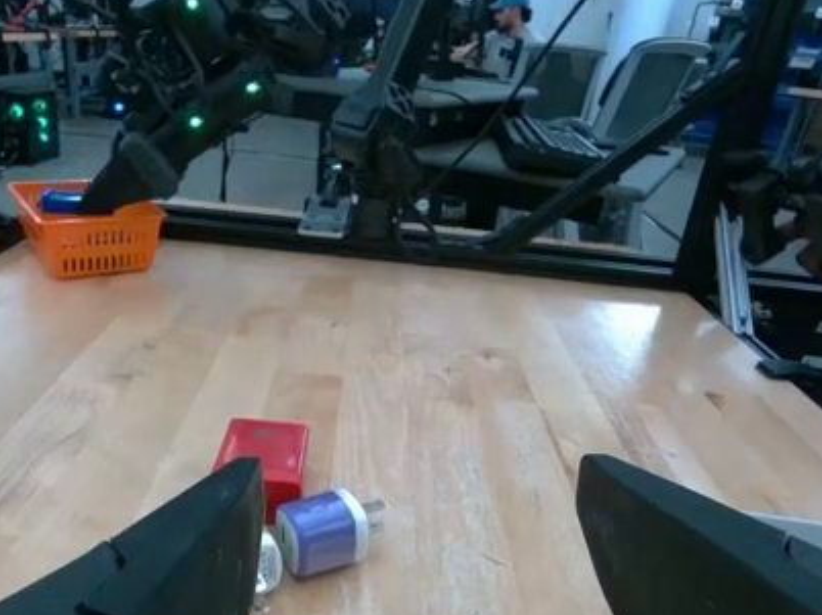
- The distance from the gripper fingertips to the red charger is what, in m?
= 0.244
